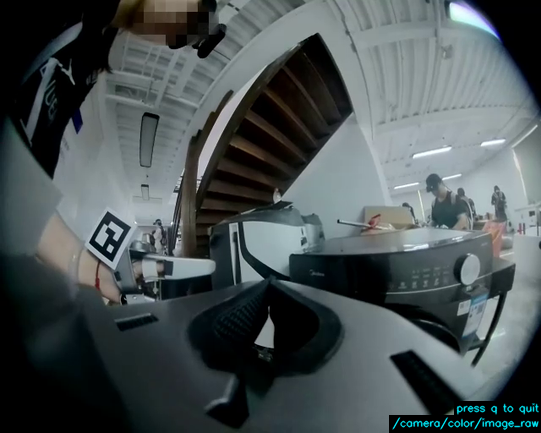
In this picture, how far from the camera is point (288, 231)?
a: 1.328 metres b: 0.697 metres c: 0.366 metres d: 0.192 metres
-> b
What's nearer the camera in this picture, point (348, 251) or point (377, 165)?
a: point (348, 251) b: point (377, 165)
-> a
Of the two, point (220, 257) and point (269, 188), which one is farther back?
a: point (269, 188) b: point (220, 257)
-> a
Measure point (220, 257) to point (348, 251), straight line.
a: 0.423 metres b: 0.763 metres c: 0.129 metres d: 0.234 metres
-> b
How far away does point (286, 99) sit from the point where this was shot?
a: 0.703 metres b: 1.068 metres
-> b
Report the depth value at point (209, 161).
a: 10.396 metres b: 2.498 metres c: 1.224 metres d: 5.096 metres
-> c
